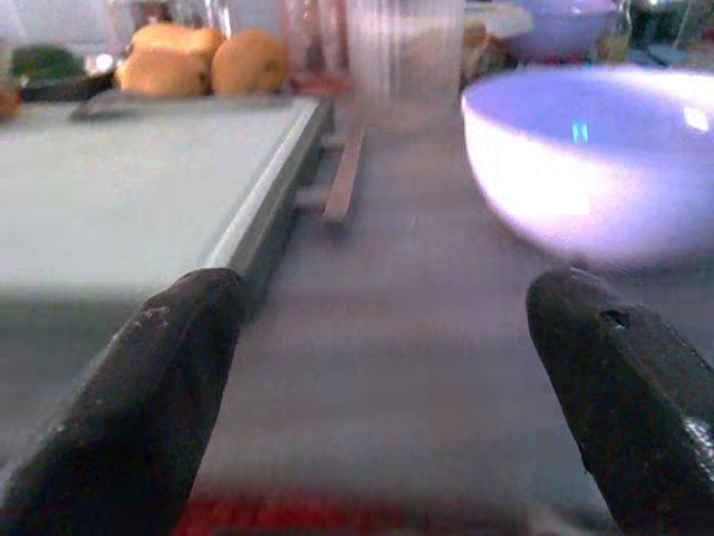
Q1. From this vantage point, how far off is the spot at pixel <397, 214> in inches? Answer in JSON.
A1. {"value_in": 9.6}

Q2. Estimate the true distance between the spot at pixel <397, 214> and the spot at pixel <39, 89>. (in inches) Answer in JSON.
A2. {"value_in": 16.2}

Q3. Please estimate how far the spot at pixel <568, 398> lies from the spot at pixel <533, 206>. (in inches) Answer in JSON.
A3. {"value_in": 4.5}

